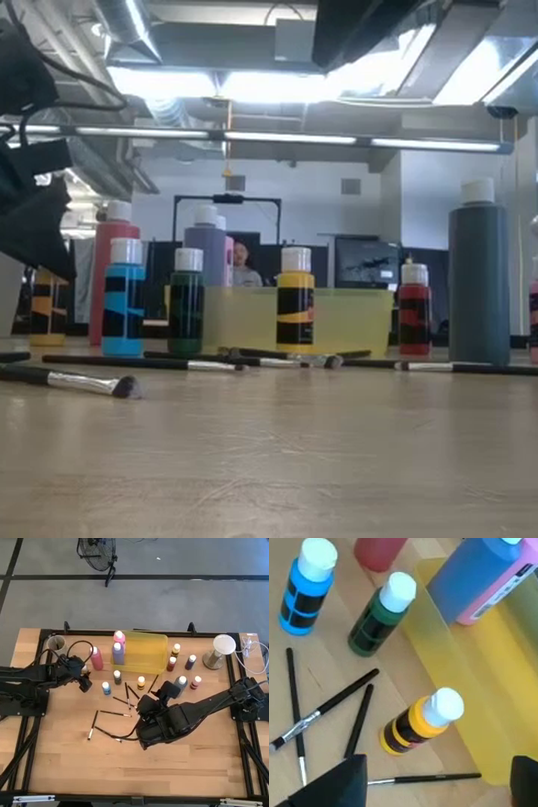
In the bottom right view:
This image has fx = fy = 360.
the green bottle near (x=380, y=614) width - 3.2 centimetres
the blue bottle near (x=308, y=582) width across - 3.3 centimetres
more distant: the blue bottle near (x=308, y=582) or the tall purple squeeze bottle near (x=483, y=564) - the tall purple squeeze bottle
the green bottle near (x=380, y=614) depth from viewpoint - 31.3 centimetres
the green bottle near (x=380, y=614) / the blue bottle near (x=308, y=582) distance - 6.5 centimetres
